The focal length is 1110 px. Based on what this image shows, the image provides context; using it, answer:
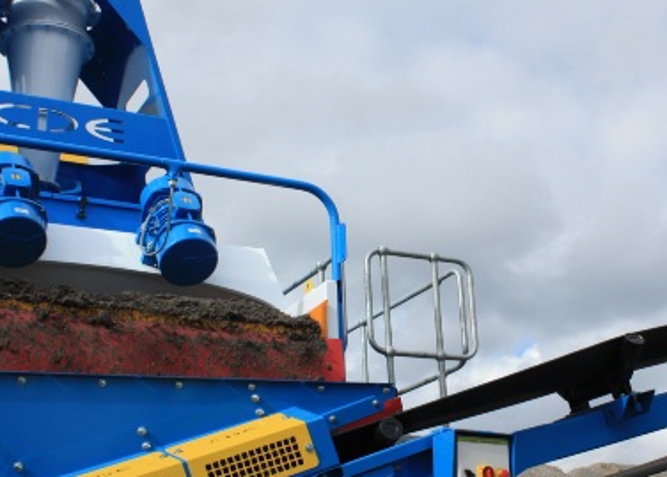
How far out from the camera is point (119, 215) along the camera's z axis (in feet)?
19.7

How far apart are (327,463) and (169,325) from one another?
2.82ft

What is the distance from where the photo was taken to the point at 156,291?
16.9 ft

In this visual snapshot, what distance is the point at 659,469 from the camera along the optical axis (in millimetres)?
5233

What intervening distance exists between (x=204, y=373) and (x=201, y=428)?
9.7 inches

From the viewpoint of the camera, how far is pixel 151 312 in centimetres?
455

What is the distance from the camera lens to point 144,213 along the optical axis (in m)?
5.43

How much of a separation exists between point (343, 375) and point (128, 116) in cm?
246

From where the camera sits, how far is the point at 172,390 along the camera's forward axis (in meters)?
4.36

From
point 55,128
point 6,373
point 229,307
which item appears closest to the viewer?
point 6,373

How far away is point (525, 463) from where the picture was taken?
4926mm

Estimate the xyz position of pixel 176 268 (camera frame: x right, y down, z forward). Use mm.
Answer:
(-709, 137, 5017)

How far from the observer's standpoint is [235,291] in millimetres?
5258

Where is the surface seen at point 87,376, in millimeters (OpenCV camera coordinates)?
(-935, 527, 4216)

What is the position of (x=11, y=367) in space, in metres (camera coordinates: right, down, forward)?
(-1.21, 0.49, 4.15)

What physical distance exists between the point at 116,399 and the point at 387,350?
1461 mm

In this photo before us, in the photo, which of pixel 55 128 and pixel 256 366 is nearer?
pixel 256 366

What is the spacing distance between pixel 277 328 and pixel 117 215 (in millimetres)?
1620

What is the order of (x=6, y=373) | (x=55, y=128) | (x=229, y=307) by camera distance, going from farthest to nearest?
(x=55, y=128), (x=229, y=307), (x=6, y=373)

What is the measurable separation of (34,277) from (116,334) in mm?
731

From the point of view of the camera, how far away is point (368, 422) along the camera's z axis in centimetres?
469

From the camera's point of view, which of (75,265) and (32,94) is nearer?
(75,265)
